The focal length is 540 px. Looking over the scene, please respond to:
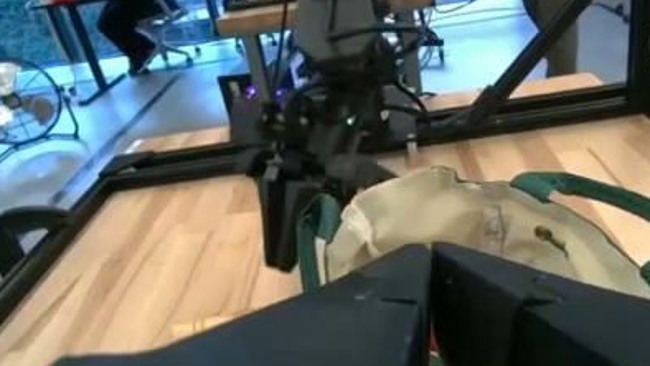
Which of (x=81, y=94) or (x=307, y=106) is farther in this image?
(x=81, y=94)

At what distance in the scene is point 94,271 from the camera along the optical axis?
1.937 ft

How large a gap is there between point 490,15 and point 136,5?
2.62m

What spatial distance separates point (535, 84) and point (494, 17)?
3.38m

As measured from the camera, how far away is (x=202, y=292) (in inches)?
20.38

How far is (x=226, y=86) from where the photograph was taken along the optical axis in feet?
8.81

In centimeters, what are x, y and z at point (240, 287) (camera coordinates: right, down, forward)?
(-7.8, 9.8, 51.0)

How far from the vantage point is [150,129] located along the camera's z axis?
3.54 metres

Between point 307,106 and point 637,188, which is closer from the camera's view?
point 307,106

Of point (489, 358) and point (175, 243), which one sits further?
point (175, 243)

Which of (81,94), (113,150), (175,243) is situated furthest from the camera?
(81,94)

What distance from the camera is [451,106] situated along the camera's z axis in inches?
30.74

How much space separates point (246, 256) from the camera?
1.826 ft

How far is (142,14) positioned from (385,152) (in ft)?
12.71

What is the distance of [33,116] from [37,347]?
12.170 ft

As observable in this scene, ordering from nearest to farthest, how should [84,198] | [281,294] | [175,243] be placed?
[281,294]
[175,243]
[84,198]

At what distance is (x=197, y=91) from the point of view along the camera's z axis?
4054 millimetres

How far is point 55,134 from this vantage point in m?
3.88

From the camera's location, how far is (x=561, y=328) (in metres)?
0.05

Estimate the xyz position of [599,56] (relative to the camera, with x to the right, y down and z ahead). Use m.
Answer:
(1.540, -0.709, 2.839)

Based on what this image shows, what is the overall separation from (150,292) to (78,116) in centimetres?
396.9

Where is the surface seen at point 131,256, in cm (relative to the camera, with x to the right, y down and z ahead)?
(-20.8, 7.9, 60.3)

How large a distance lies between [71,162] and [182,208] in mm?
3024
